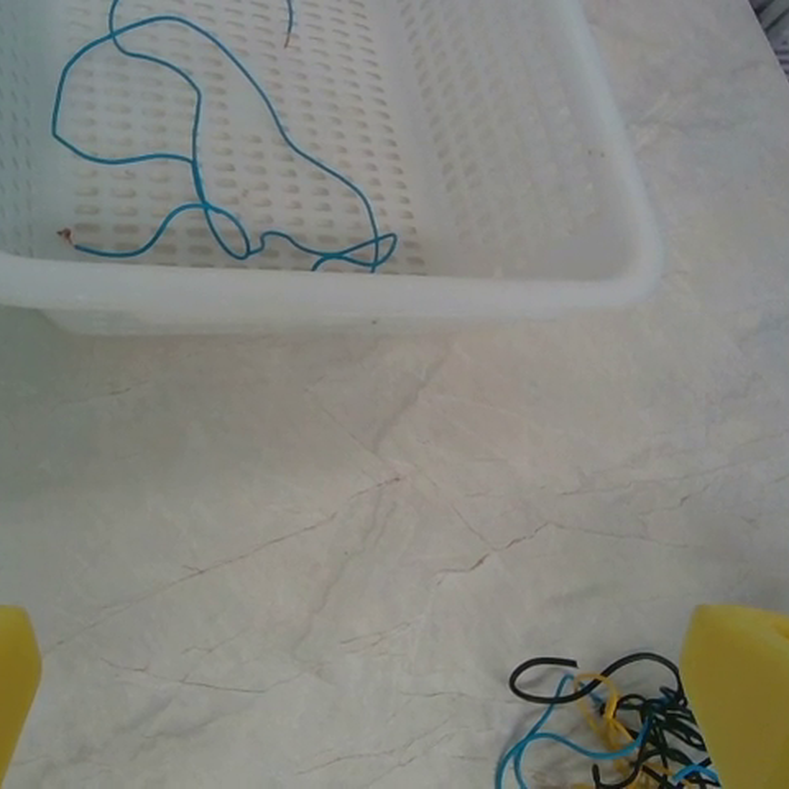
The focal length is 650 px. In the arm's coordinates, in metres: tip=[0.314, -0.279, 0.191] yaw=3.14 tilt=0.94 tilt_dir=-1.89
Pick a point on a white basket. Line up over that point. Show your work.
White basket: pixel (331, 303)
Going straight down, the gripper lands at: (178, 671)
Offset right in the picture ≈ 0.018 m
Offset up in the picture ≈ 0.097 m
Picture right, in the arm's axes = (cos(yaw), sin(yaw)) = (cos(3.14), sin(3.14)) = (-1.000, 0.002)
Picture up, in the arm's axes = (-sin(yaw), cos(yaw)) = (-0.002, -1.000)
Move = offset right × picture right + offset up × picture up = 0.018 × (-1.000, 0.002) + 0.097 × (-0.002, -1.000) = (-0.018, -0.097) m
Goal = tip + move = (0.314, -0.279) + (-0.018, -0.097) = (0.296, -0.376) m
Length of the move = √((-0.018)² + (-0.097)²) = 0.099 m
Already lined up (within 0.02 m)? 0.099 ≥ 0.02, so no
